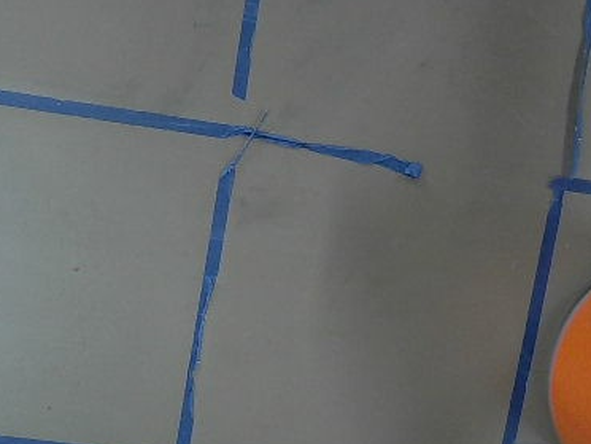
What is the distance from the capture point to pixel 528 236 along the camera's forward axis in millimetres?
553

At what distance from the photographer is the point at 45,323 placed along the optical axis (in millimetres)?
503

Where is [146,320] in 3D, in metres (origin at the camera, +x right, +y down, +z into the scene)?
(-0.104, 0.069, 0.515)

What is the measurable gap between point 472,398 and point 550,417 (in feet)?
0.202

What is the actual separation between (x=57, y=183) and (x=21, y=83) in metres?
0.072

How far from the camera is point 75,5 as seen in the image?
48.2 centimetres

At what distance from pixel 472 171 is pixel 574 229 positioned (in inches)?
3.46

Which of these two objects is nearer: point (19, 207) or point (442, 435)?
point (19, 207)

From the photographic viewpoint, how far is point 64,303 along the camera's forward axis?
1.652ft

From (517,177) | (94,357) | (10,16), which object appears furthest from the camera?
(517,177)

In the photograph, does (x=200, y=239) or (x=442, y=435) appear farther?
(x=442, y=435)

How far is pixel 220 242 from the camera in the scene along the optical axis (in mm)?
517

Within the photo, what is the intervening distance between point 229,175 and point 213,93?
0.191ft

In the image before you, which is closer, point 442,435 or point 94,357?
point 94,357

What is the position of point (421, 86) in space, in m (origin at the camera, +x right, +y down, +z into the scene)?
(0.088, -0.095, 0.527)

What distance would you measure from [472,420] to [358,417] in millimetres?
85

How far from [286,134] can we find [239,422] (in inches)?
8.20

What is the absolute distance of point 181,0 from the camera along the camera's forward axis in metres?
0.493

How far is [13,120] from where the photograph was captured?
484mm

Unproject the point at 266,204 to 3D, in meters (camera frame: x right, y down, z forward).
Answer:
(-0.021, -0.012, 0.519)

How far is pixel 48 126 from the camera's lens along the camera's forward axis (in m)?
0.488

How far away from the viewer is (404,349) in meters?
0.548

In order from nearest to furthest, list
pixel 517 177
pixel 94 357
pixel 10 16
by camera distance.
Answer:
pixel 10 16, pixel 94 357, pixel 517 177
